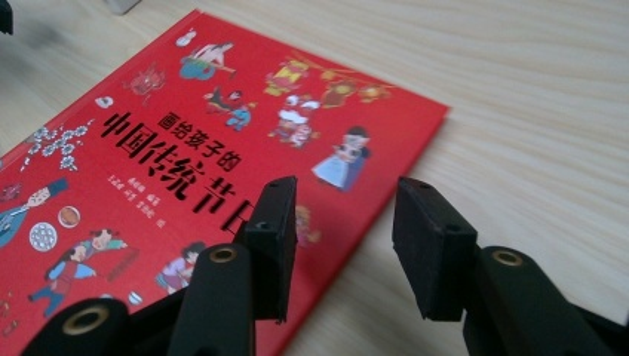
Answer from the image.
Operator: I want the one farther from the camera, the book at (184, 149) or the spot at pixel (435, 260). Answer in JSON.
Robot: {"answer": "book at (184, 149)"}
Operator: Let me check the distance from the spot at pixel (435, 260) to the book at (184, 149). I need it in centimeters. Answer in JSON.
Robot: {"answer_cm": 11.9}
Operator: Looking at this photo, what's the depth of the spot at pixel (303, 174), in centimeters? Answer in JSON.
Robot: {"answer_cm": 13.1}
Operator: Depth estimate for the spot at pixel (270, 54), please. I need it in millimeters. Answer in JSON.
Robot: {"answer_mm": 171}
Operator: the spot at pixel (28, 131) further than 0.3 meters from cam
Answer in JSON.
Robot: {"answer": false}
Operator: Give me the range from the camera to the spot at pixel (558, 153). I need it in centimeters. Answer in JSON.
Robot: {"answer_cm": 13.1}
